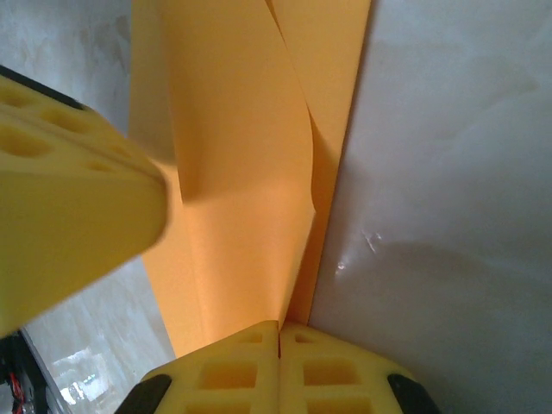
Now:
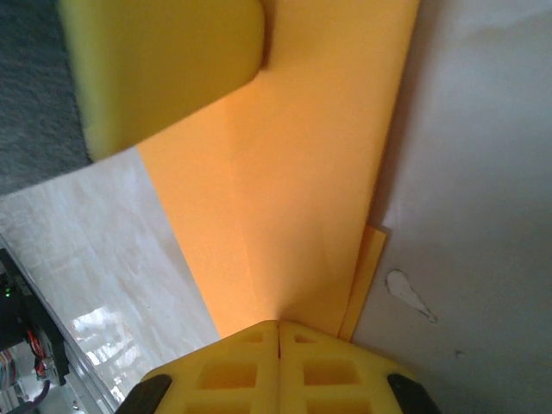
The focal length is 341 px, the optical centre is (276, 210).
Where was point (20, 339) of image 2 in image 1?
[2, 381]
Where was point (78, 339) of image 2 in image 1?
[61, 387]
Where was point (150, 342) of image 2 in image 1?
hidden
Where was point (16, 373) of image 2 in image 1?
out of view
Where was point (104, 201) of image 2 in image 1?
hidden
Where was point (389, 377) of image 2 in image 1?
on the gripper
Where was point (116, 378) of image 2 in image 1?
out of view
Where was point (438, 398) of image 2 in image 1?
on the gripper
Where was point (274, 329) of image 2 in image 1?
on the gripper
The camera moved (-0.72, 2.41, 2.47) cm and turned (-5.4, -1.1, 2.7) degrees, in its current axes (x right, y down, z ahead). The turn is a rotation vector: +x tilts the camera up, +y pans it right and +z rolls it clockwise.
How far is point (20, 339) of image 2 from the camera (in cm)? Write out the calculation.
In image 1: (2, 381)
Lens distortion: small
Without the rotation = (2, 381) rotated by (5.4, 1.1, -2.7) degrees = (31, 352)
Parallax in y = 352 - 339 = 13 px
Pixels from centre = 352 - 210 = 142 px
Depth = (focal length * move down - pixels from centre * move ahead) / parallax = (341 * 2.41 - 142 * 2.47) / 13 = (821.81 - 350.74) / 13 = 471.07 / 13 = 36.2 cm
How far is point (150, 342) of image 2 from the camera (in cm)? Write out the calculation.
In image 1: hidden, so can't triangulate
Depth ~ 16.4 cm
